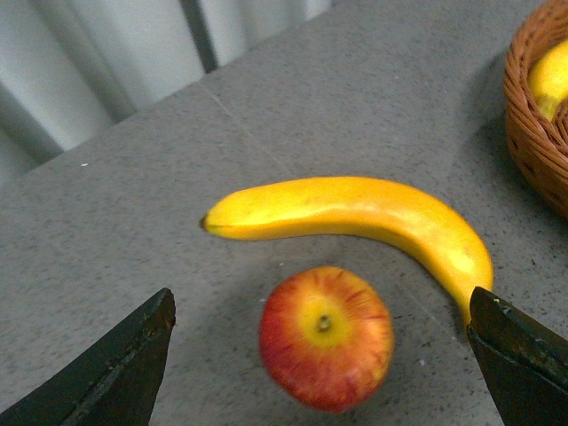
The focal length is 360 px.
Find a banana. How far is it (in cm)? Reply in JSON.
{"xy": [389, 212], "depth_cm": 21.2}
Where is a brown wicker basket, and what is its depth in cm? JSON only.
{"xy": [537, 141], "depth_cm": 20.4}
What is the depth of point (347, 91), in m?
0.320
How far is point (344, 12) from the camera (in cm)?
38.5
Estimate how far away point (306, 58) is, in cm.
35.2
